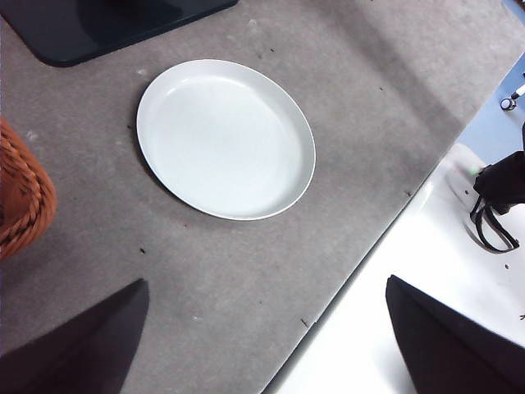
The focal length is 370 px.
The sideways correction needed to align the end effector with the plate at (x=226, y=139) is 0.05 m left.
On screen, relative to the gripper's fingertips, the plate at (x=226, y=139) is higher.
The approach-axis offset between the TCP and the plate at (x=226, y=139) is 0.28 m.
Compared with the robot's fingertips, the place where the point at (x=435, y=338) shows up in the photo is lower.
